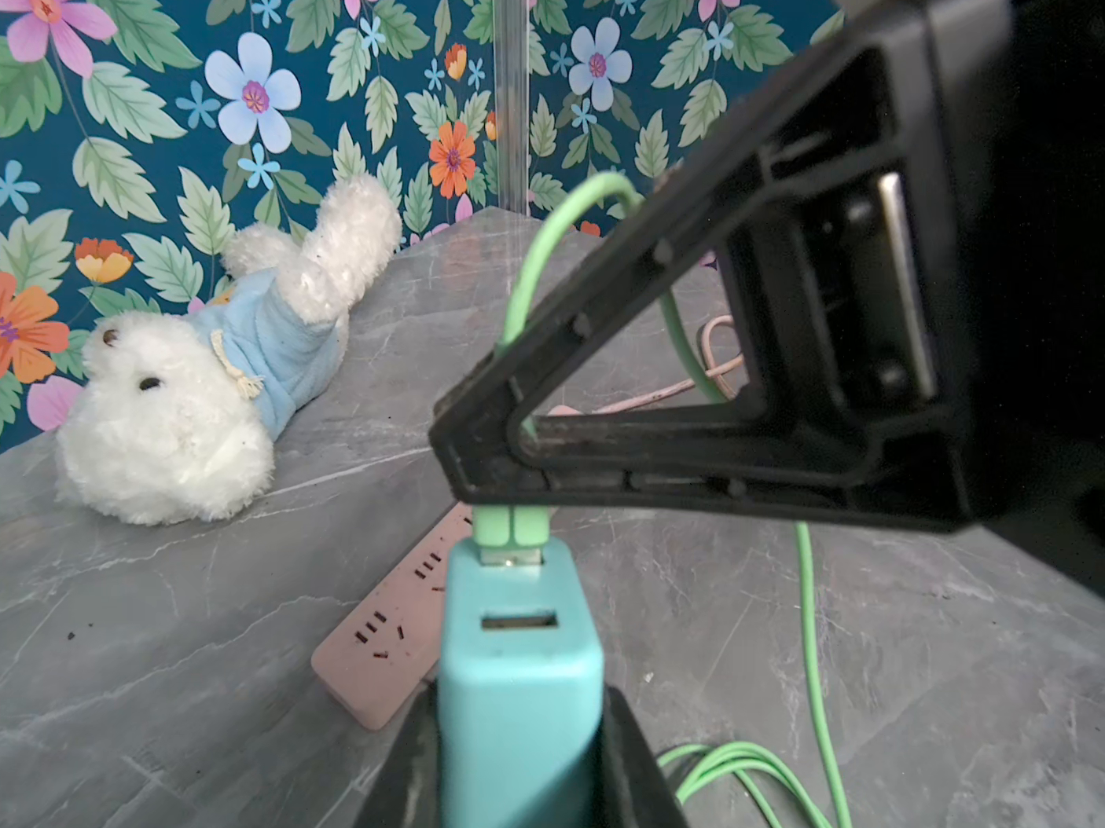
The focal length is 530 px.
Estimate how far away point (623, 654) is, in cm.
28.9
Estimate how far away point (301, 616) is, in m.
0.305
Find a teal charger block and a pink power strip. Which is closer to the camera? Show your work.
Teal charger block: at (519, 657), depth ≈ 7.2 cm
Pink power strip: at (373, 661), depth ≈ 25.9 cm
Compare the depths: 7.2 < 25.9
Closer: teal charger block
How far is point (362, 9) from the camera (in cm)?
52.5
